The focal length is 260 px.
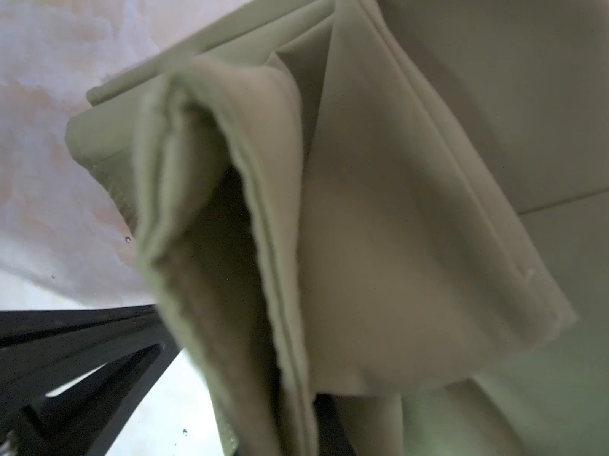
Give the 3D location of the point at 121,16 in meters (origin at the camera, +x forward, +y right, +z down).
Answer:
(0.132, -0.099, -0.106)

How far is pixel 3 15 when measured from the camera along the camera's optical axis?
0.142m

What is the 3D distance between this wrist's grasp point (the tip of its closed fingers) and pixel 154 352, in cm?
7.1

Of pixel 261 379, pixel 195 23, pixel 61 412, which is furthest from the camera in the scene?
pixel 195 23

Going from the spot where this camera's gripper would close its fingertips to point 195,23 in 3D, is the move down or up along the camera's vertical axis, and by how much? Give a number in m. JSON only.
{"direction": "up", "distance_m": 0.146}

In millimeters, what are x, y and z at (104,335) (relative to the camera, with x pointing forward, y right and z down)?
(99, -79, 39)

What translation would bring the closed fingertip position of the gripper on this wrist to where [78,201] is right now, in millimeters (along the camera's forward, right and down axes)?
(58, -138, -64)

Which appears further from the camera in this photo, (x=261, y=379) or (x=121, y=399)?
(x=121, y=399)

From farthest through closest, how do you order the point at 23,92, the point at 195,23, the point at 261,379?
the point at 23,92 → the point at 195,23 → the point at 261,379

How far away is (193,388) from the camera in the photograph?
0.540ft

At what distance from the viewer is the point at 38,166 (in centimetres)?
15.5

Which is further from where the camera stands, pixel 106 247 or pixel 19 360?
pixel 106 247

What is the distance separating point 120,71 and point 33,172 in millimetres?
88

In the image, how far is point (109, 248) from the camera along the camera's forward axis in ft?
0.514

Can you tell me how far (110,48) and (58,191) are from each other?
8.9 cm

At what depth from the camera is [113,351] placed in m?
0.101

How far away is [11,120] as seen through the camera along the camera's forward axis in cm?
15.3

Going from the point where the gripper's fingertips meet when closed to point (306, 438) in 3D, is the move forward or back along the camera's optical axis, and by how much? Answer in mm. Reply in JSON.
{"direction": "back", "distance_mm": 24}

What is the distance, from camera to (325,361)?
0.320ft

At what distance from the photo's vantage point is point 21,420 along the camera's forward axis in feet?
0.264

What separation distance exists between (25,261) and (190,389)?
0.457 feet

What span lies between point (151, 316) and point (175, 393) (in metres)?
0.083

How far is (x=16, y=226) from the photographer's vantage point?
16.5 centimetres

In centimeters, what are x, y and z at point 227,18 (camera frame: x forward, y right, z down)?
(12.3, -3.8, -9.6)

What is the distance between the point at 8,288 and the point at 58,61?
150 millimetres

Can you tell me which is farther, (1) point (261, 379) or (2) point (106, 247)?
(2) point (106, 247)

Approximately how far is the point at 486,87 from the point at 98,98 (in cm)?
19.4
